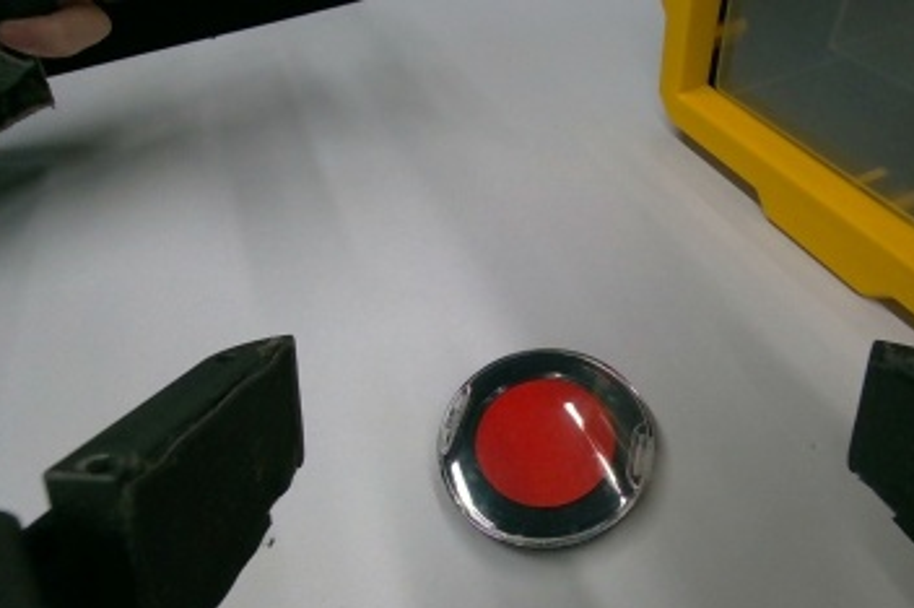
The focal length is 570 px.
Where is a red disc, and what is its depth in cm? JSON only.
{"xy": [543, 443], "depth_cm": 16.2}
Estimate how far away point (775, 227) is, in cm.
22.1
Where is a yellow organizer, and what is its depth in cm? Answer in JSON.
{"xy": [881, 107], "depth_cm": 17.9}
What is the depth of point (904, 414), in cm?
7.1
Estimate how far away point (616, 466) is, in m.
0.15
